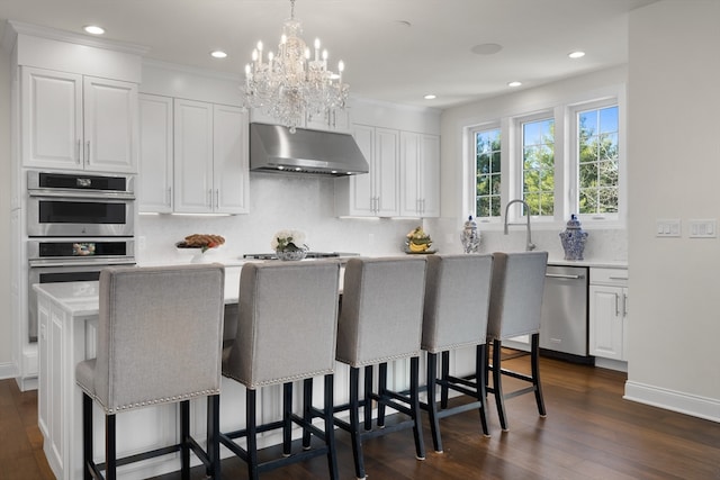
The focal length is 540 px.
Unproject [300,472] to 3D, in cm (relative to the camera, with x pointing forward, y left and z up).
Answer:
(260, 28, -112)

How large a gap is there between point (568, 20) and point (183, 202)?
3.40 metres

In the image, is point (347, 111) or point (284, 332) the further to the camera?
point (347, 111)

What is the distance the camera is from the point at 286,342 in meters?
2.27

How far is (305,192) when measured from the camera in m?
5.91

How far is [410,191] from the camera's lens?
20.8 ft

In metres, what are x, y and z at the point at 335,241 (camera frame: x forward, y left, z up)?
(6.12, 0.27, -0.01)

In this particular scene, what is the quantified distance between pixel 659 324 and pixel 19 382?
4502 millimetres

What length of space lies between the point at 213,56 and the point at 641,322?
3.84 metres

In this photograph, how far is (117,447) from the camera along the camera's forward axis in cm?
237

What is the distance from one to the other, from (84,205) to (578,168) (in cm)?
437

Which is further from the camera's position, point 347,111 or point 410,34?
point 347,111

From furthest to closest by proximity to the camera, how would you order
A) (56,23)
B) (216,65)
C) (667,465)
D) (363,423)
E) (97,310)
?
(216,65) → (56,23) → (363,423) → (667,465) → (97,310)

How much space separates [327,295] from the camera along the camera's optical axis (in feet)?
7.65

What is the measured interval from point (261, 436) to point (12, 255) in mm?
2750

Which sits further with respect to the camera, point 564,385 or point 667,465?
point 564,385

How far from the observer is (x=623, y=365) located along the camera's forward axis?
445cm

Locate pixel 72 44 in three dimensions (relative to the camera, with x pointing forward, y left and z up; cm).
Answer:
(404, 214, 146)

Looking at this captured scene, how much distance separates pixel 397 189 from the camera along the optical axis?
20.5ft

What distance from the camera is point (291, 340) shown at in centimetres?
229

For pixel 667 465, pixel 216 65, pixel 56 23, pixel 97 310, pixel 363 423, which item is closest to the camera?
pixel 97 310

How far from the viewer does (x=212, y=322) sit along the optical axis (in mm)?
2100

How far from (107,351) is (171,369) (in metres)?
0.24
